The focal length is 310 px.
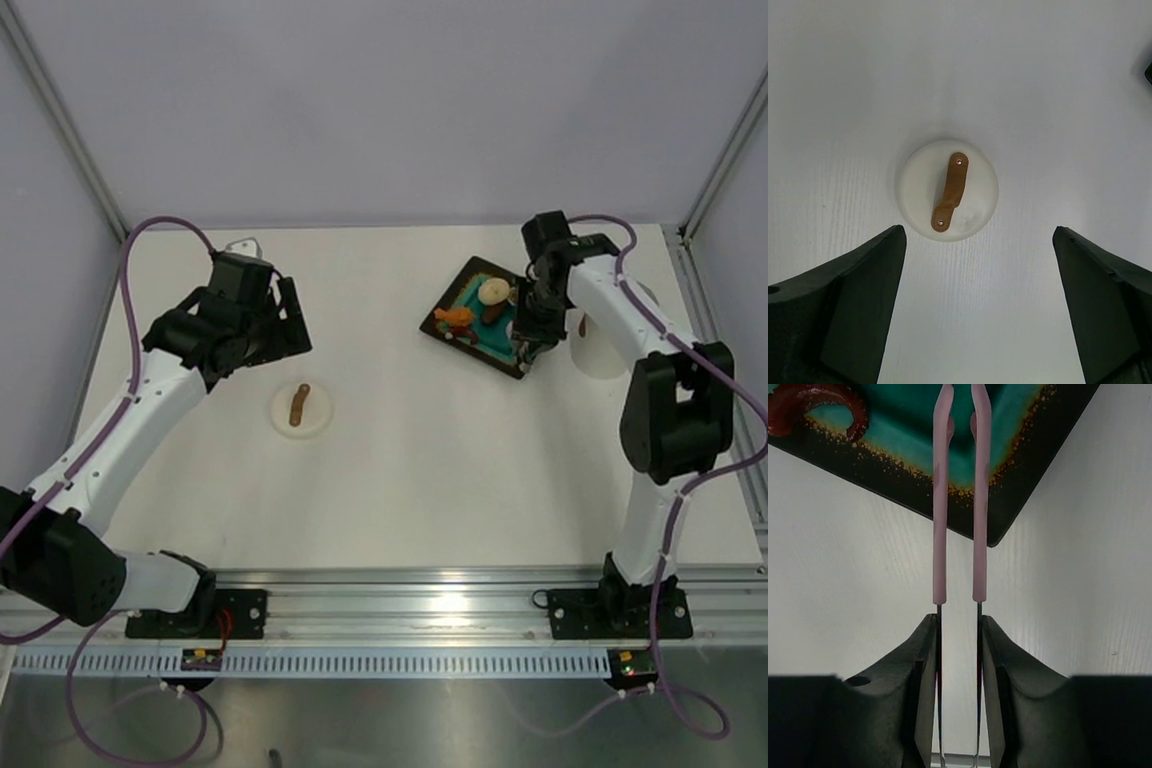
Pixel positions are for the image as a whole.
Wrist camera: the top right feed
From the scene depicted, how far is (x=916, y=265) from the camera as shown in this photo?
0.346 m

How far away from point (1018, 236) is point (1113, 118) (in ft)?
0.594

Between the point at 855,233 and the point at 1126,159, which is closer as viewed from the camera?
the point at 855,233

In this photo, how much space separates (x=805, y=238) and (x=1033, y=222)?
0.802ft

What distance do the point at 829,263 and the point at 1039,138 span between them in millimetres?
292

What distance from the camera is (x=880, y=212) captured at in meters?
0.335

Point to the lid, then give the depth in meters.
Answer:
[972,200], 0.326 meters

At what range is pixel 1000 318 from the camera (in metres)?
0.366

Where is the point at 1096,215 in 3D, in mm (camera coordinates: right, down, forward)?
(168, 29, 368)

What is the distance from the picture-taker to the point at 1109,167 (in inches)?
14.32

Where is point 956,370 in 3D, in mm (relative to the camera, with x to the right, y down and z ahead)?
(-4, 212, 366)

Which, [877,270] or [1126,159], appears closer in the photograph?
[877,270]

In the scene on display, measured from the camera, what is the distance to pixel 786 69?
309 millimetres

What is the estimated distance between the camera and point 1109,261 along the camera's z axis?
9.5 cm

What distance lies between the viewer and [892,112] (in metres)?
0.325

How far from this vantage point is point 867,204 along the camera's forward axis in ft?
1.090

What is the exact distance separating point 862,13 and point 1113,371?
348mm

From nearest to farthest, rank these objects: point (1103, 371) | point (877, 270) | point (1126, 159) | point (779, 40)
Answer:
point (1103, 371), point (877, 270), point (779, 40), point (1126, 159)
